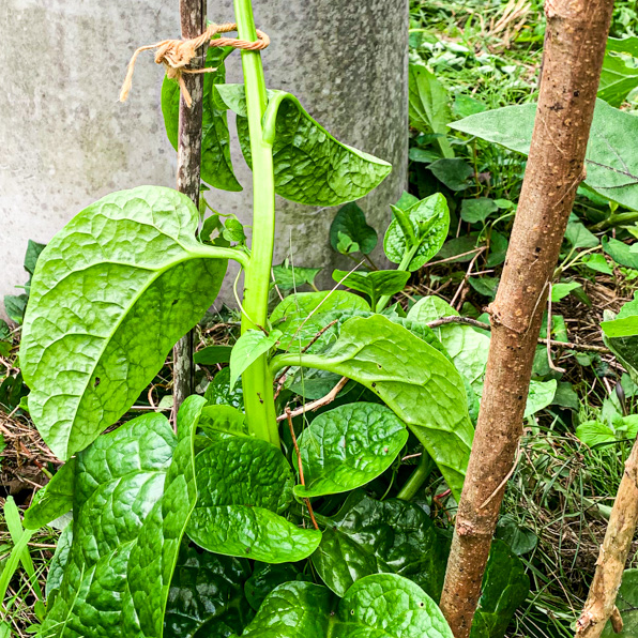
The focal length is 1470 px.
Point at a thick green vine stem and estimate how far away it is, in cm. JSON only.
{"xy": [259, 143], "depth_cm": 97.6}
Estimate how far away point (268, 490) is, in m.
0.95
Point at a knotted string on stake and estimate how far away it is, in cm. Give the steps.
Location: (187, 55)
Endpoints: (123, 80), (261, 32)
Apparent span = √((261 - 123)² + (80 - 32)²) = 146 px
True span ≈ 9.6 cm
Depth = focal length × true span / apparent span = 1470 × 9.6 / 146 = 96.7 cm
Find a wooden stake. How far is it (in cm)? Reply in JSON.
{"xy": [549, 176], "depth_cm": 75.8}
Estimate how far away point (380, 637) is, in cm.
88.4
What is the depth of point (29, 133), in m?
1.28
